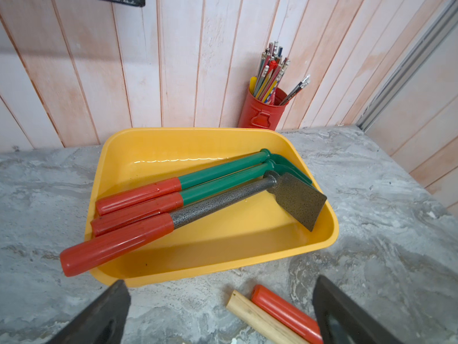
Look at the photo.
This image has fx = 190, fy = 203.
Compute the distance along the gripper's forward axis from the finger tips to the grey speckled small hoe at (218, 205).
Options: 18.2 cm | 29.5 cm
18.2 cm
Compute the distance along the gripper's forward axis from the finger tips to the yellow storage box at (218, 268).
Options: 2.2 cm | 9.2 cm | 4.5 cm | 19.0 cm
9.2 cm
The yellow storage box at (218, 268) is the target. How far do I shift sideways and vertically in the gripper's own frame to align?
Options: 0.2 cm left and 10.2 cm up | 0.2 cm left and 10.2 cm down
0.2 cm left and 10.2 cm down
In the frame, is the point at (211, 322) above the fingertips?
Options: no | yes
no
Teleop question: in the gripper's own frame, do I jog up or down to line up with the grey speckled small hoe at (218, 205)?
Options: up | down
down
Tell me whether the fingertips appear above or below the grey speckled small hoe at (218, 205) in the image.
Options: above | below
below
